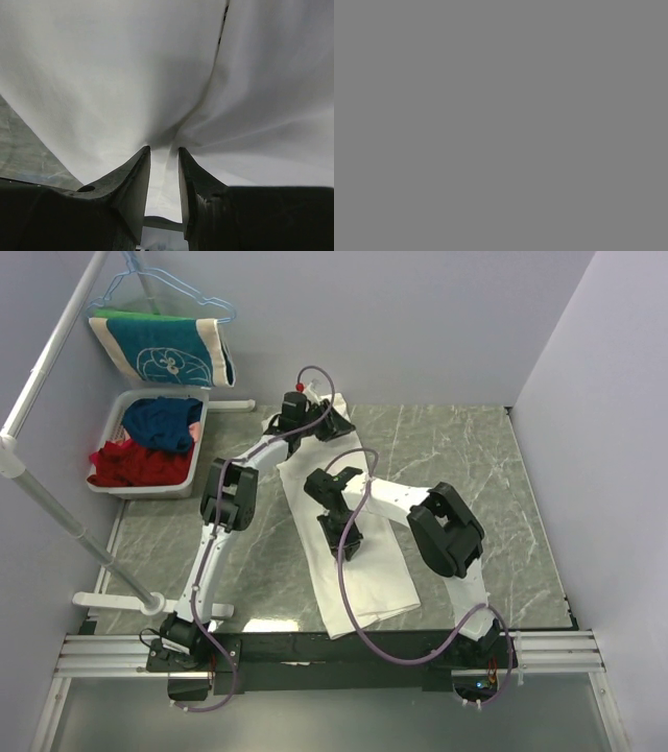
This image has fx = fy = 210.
Who's closer to the camera, pixel [27, 144] or pixel [158, 62]?
pixel [158, 62]
How much distance lies between the cloth at pixel [104, 63] and pixel [76, 66], point to point?
about 1.6 centimeters
Tell me if the cloth at pixel [104, 63] is beyond 6 centimeters from the camera. Return a boolean.
true
For pixel [237, 75] and pixel [48, 118], which is farther from the camera?
pixel [48, 118]
Please report the distance between the lens and pixel [76, 66].
about 10.8 centimeters
From this vantage point, how far off is pixel [193, 64]?
about 9.9 centimeters
In three-dimensional space, how far apart are pixel [237, 75] and pixel [158, 62]?
about 3.9 centimeters
